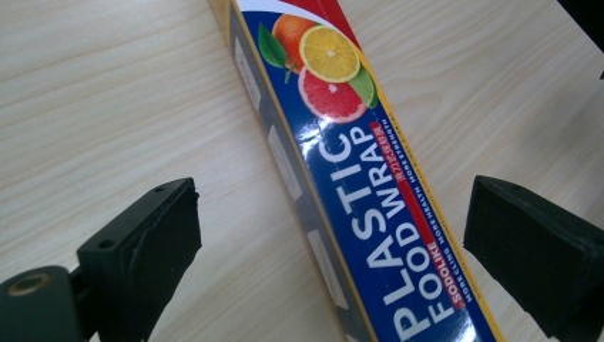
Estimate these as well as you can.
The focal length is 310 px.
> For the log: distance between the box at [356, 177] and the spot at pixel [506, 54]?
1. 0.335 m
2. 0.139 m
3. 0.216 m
3
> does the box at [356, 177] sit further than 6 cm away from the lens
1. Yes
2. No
1
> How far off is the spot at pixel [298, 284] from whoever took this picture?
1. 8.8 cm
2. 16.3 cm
2
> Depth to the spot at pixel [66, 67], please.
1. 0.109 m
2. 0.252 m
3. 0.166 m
3
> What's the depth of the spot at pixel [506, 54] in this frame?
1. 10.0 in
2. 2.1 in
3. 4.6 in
1
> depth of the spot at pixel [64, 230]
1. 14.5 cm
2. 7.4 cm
1
